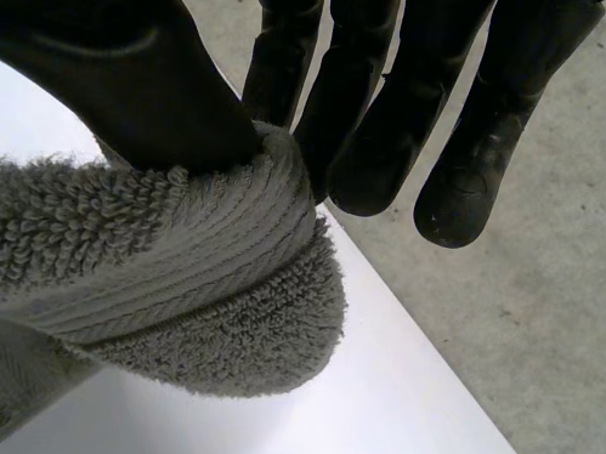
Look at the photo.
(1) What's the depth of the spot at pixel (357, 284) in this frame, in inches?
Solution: 25 in
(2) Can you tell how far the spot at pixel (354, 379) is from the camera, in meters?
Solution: 0.48 m
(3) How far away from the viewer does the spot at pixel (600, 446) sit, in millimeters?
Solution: 593 mm
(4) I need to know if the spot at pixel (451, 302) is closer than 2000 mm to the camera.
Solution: yes
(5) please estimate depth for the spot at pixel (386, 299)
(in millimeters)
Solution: 668 mm
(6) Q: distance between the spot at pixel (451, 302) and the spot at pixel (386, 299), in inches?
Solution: 4 in
